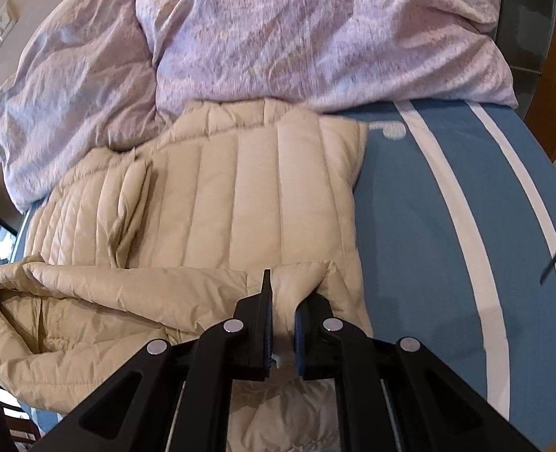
(1) Checking: how far is the cream quilted puffer jacket at (218, 193) from my camera right now? A rough figure will do.
Solution: 9 in
(2) For this image, is the point at (147, 370) less than 0.98 in away from the camera? Answer yes or no.
Solution: No
(3) What distance separates the point at (213, 160) from the camera? A rough figure will do.
Solution: 10 in
(4) Which is farther away in this picture, the point at (235, 55) or the point at (266, 317)?
Solution: The point at (235, 55)
(5) Tell me if the point at (88, 222) is beyond 4.1 in from the camera. Answer yes or no.
Solution: Yes
(6) Checking: how far is the point at (273, 5) from my camera right now? A rough figure will do.
Solution: 8 in
(7) Is the point at (431, 259) more than 3 in from where the picture was taken? Answer yes or no.
Solution: Yes
(8) The cream quilted puffer jacket at (218, 193) to the point at (266, 317), how far? A rough figure will do.
Solution: 7 in
